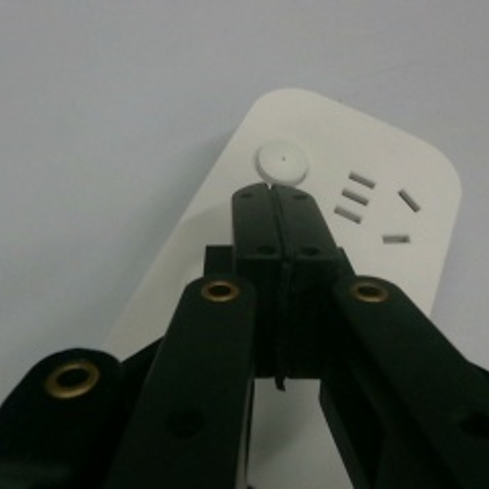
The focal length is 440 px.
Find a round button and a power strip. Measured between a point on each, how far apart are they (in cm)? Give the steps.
Round button: at (282, 159), depth ≈ 12.7 cm
Power strip: at (379, 180), depth ≈ 13.0 cm
Offset across the image ≈ 2.9 cm
Depth offset = 13.0 - 12.7 = 0.3 cm
Total distance = √(offset across the image² + depth offset²) = √(2.9² + 0.3²) = 2.9 cm
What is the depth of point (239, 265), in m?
0.083
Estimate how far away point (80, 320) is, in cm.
12.9
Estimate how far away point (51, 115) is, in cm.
16.2
